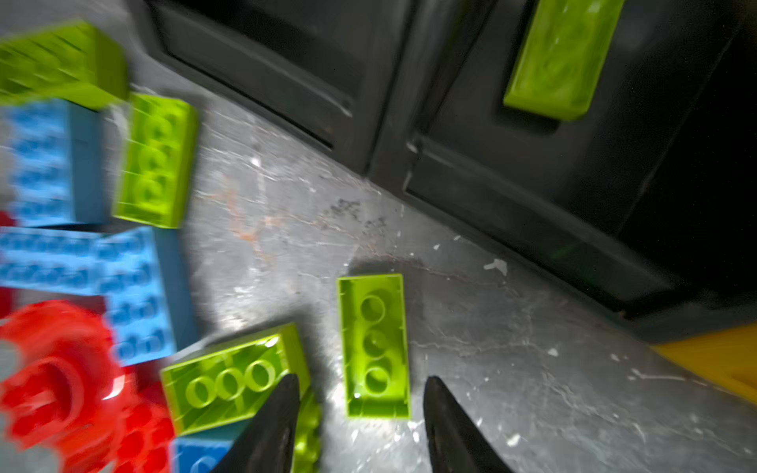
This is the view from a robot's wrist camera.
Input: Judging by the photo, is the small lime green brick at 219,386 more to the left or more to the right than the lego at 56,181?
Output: Right.
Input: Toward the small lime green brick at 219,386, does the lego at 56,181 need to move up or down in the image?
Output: Down.
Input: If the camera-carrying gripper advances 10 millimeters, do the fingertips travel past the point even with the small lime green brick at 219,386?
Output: No.
